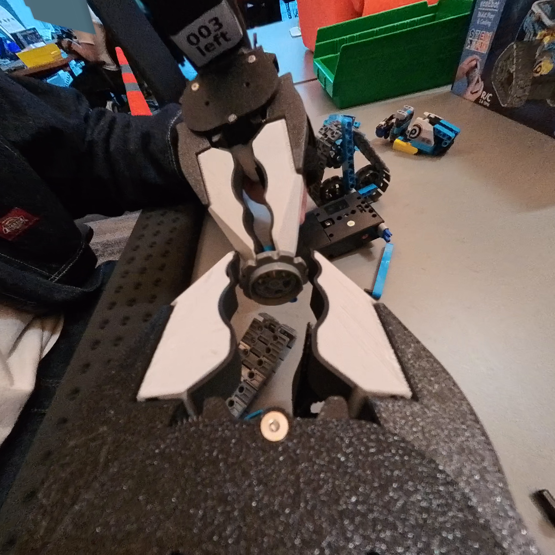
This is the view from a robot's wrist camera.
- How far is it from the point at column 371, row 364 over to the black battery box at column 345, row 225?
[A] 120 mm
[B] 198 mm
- B
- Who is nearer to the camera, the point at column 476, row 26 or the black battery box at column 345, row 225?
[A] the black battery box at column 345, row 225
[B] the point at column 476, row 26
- A
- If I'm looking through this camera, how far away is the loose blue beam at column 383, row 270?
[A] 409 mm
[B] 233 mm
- B
